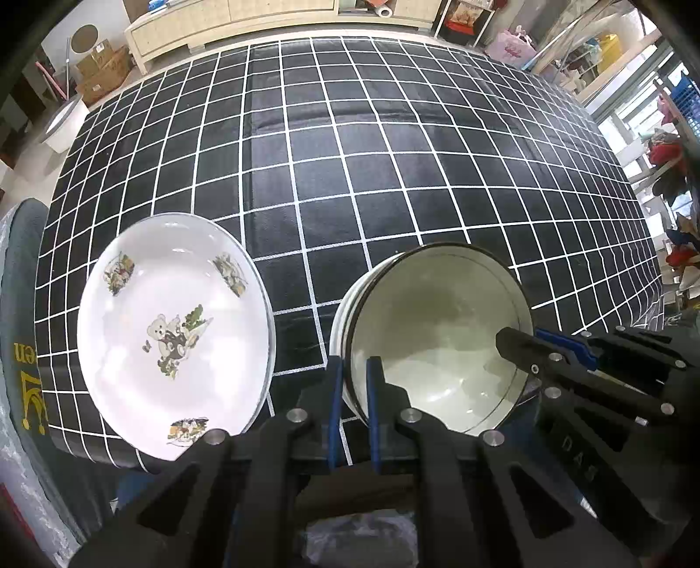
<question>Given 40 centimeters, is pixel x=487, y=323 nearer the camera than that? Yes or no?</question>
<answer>yes</answer>
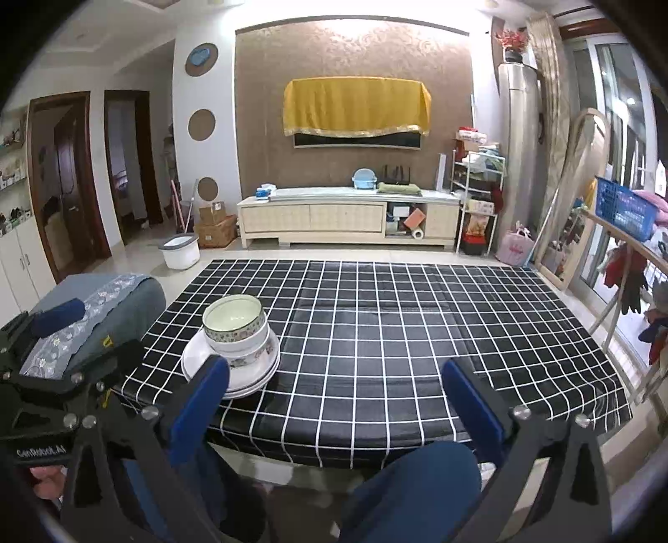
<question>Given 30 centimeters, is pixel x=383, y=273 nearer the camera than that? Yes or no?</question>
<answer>no</answer>
